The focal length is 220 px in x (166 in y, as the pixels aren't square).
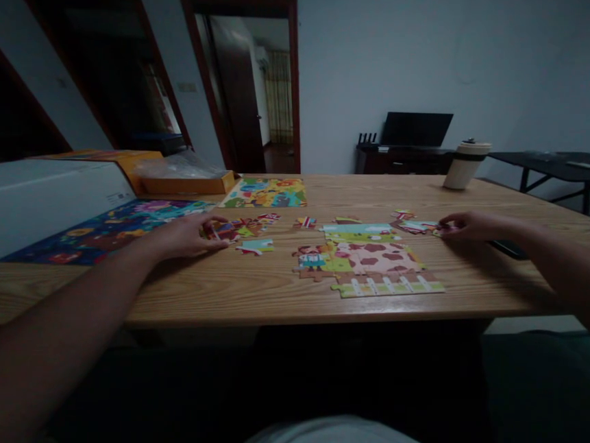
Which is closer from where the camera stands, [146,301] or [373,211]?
[146,301]

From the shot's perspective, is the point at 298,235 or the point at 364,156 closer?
the point at 298,235

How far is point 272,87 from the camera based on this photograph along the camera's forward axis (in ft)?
17.858

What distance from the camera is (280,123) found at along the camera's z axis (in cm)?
614.3

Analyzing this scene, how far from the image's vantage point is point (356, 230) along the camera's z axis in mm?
456

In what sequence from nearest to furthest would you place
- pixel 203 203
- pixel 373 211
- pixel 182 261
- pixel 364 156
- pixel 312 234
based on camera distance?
pixel 182 261, pixel 312 234, pixel 373 211, pixel 203 203, pixel 364 156

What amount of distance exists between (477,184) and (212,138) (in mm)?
2644

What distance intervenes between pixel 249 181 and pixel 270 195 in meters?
0.196

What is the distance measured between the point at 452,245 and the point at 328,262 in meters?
0.257

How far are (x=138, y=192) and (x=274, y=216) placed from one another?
1.361 ft

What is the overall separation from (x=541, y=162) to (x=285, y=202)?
6.735 ft

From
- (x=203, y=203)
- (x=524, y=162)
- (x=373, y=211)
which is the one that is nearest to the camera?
(x=373, y=211)

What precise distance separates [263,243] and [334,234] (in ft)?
0.472

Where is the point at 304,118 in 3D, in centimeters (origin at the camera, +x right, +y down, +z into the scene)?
(12.0, -148.8, 240.5)

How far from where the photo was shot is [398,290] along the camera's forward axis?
29.5 cm

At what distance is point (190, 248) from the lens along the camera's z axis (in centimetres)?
35.3

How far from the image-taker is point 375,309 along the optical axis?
0.880 ft

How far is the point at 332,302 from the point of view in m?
0.281

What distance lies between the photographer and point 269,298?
0.966 feet

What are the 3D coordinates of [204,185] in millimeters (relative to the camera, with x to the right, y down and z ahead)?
(-261, -137, 672)

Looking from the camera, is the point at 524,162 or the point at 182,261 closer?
the point at 182,261

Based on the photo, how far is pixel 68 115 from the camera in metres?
2.118

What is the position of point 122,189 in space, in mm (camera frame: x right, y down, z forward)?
(-437, -107, 610)
